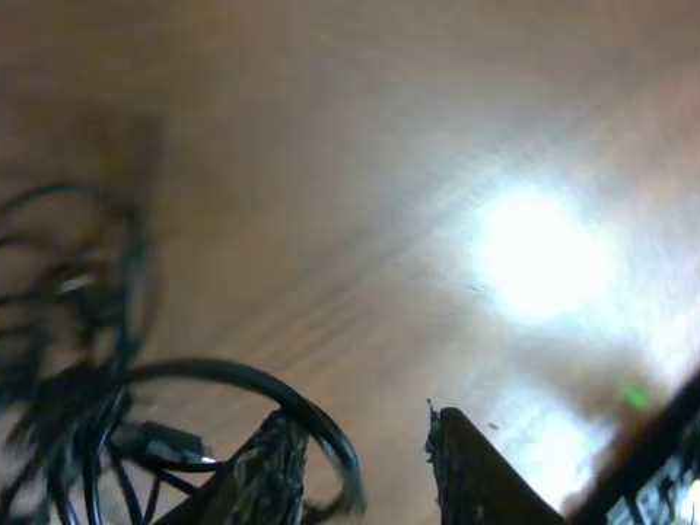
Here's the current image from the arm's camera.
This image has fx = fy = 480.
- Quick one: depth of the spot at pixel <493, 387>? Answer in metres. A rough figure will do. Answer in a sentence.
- The z-distance from the camera to the spot at pixel <493, 387> is 0.35 m.
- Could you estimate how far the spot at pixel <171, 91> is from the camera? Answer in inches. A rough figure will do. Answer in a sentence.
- Relative to the camera, the spot at pixel <171, 91> sits at a depth of 9 in.
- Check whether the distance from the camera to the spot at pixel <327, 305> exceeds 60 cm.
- no
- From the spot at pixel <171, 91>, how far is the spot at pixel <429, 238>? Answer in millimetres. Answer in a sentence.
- The distance separating the spot at pixel <171, 91> and the spot at pixel <429, 238> is roughly 167 mm.
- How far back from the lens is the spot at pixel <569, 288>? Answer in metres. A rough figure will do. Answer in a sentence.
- In this image, the depth of the spot at pixel <569, 288> is roughly 0.37 m.
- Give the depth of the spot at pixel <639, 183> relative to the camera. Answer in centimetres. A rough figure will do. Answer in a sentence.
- The range from the camera to the spot at pixel <639, 183> is 37 cm.
